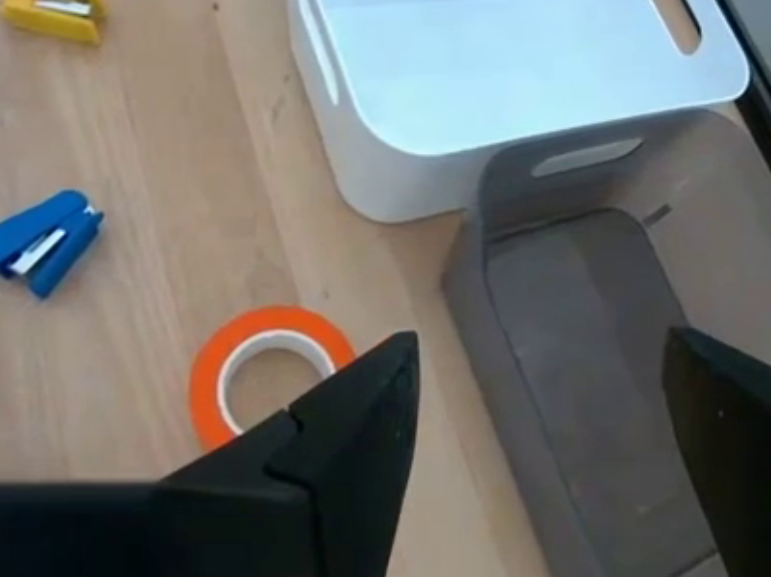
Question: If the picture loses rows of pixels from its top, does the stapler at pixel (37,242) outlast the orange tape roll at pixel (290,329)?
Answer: no

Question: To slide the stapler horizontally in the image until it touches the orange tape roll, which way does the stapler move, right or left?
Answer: right

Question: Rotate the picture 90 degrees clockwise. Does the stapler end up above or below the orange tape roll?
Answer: above

